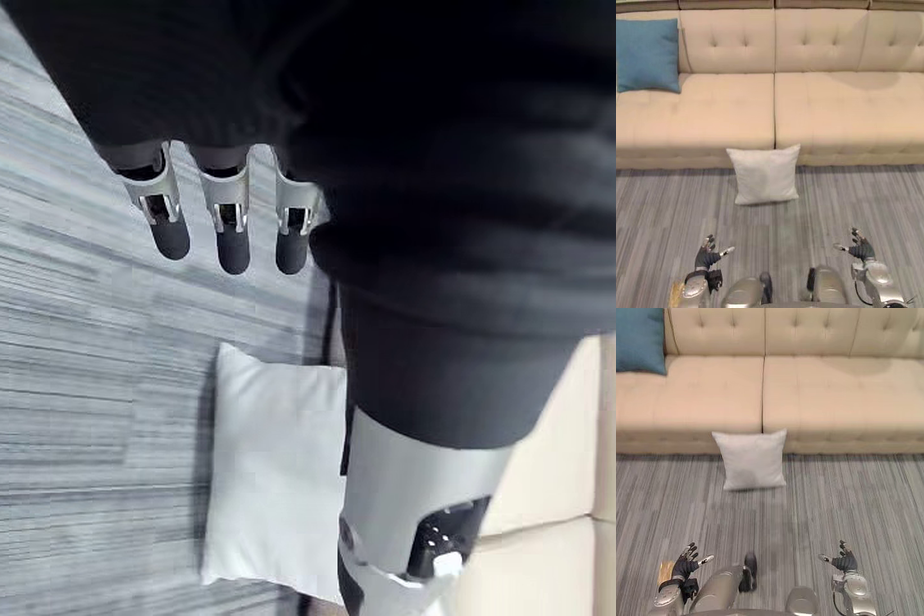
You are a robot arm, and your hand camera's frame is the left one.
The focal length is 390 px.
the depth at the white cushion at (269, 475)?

58.2 centimeters

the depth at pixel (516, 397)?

6.6 centimeters

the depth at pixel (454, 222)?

5.7 centimeters

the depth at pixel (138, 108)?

8.1 centimeters

